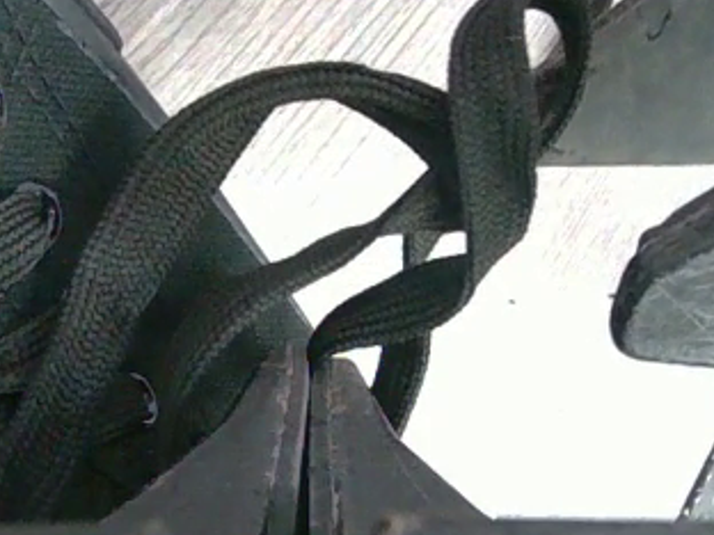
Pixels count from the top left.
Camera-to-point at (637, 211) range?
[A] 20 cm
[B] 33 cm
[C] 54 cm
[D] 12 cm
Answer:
B
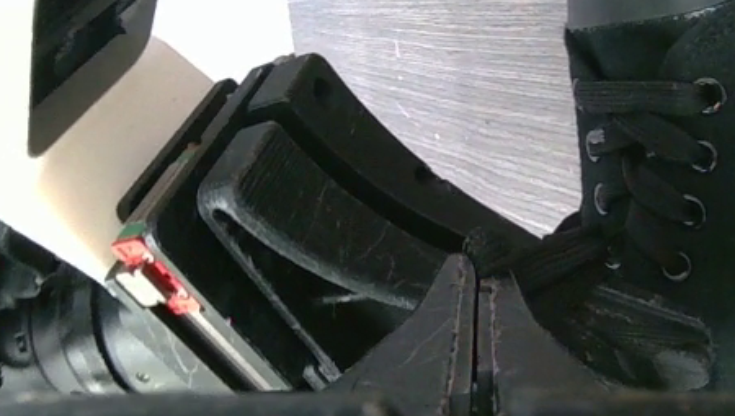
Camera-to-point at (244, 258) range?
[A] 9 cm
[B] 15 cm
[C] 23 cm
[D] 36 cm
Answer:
B
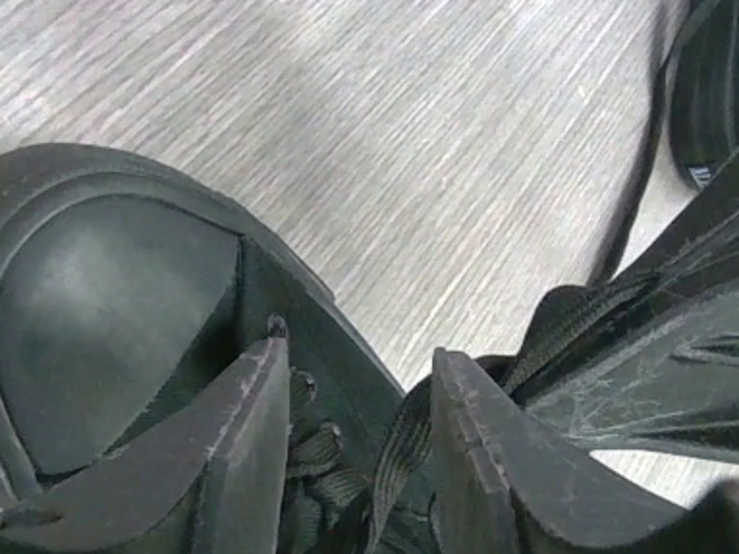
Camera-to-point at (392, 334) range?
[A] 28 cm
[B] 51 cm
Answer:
A
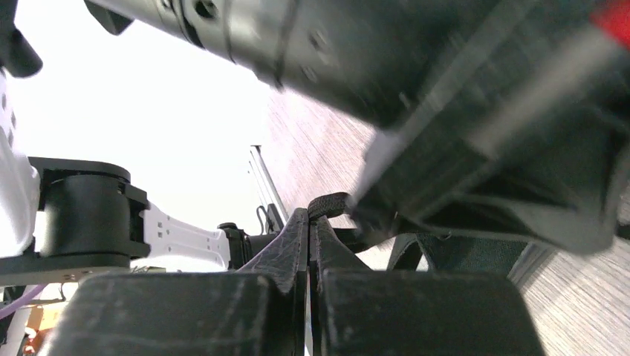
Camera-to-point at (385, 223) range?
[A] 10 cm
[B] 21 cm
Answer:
A
